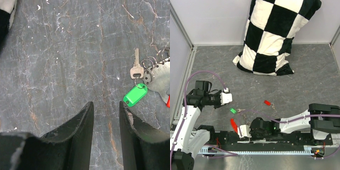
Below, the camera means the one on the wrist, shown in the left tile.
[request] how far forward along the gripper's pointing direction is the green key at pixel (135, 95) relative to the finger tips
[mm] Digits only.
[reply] 72
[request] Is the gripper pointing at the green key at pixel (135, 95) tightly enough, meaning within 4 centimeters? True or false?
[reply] False.
